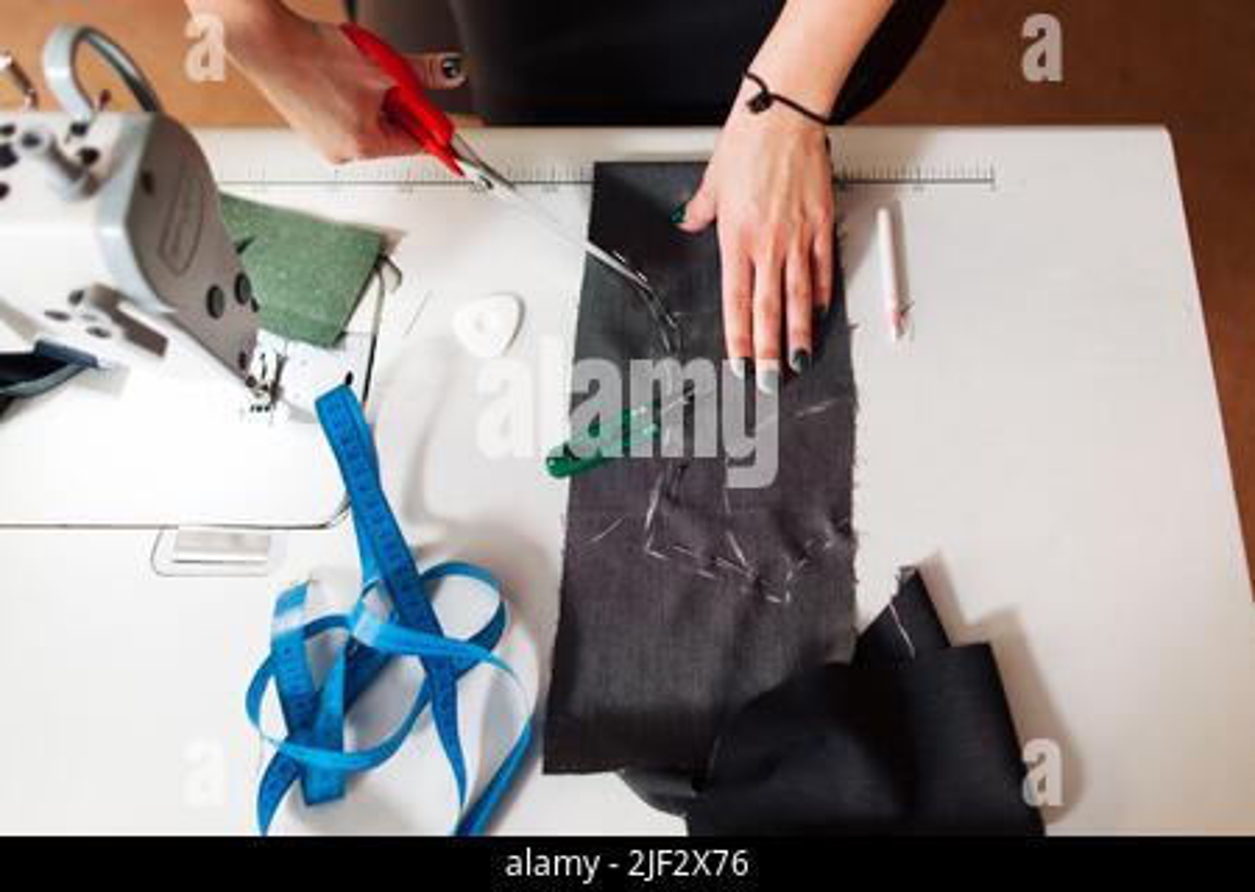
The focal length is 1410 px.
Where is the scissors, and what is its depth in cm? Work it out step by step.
Pixel: (469, 160)
Edges: (341, 29), (673, 327)
Apparent size = sqrt((673 - 341)^2 + (327 - 29)^2) = 446 px
Real size ≈ 27.7 cm
Distance from the camera = focal length * real size / apparent size = 1410 * 27.7 / 446 = 87.6 cm
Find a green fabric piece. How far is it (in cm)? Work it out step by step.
Pixel: (302, 268)
Edges: (221, 196), (352, 313)
Apparent size = sqrt((352 - 221)^2 + (313 - 196)^2) = 176 px
Real size ≈ 11.6 cm
Distance from the camera = focal length * real size / apparent size = 1410 * 11.6 / 176 = 92.9 cm
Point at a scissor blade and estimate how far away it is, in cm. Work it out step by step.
Pixel: (553, 224)
Edges: (461, 160), (667, 316)
Apparent size = sqrt((667 - 461)^2 + (316 - 160)^2) = 258 px
Real size ≈ 16.3 cm
Distance from the camera = focal length * real size / apparent size = 1410 * 16.3 / 258 = 89.1 cm
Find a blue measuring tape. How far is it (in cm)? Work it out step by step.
Pixel: (375, 650)
Edges: (347, 388), (375, 767)
Apparent size = sqrt((375 - 347)^2 + (767 - 388)^2) = 380 px
Real size ≈ 22.1 cm
Distance from the camera = focal length * real size / apparent size = 1410 * 22.1 / 380 = 82.0 cm
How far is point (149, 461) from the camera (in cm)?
88.7
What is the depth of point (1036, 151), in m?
0.948
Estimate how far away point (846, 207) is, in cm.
94.5
